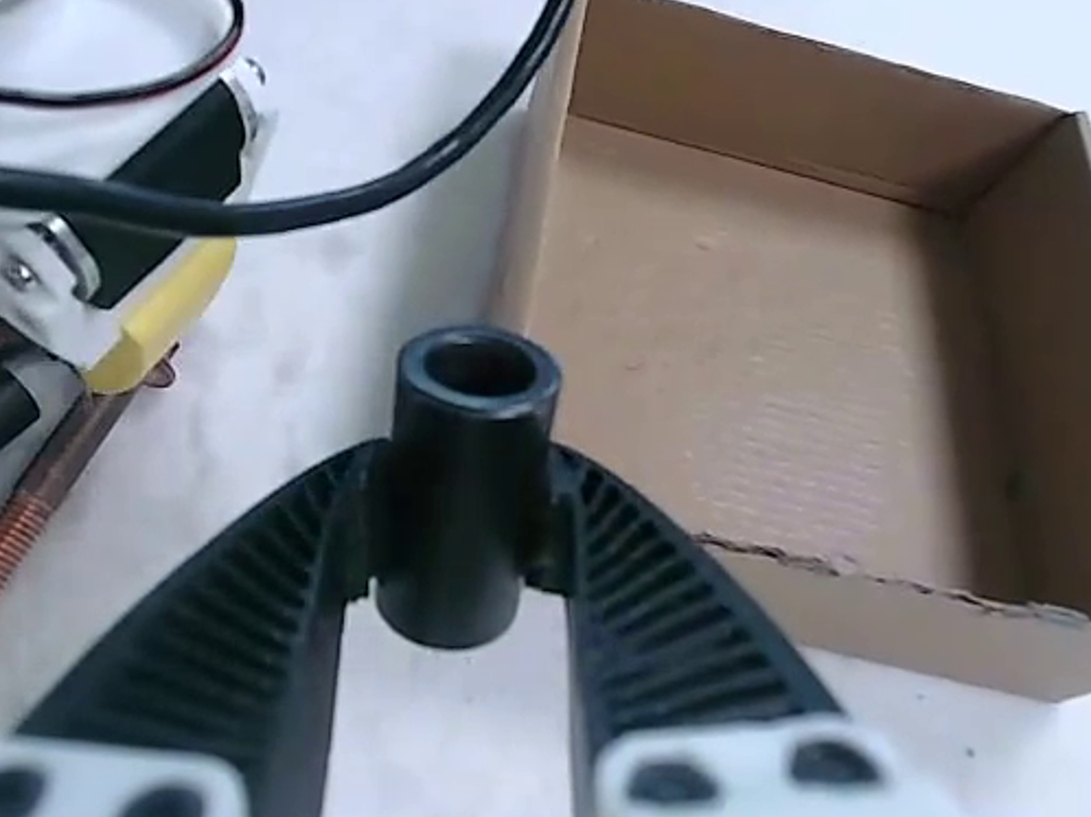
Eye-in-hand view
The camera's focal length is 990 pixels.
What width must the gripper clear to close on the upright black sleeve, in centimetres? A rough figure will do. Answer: About 2 centimetres.
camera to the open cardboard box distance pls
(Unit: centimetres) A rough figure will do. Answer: Close to 28 centimetres.
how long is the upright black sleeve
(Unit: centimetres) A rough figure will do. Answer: 4 centimetres.
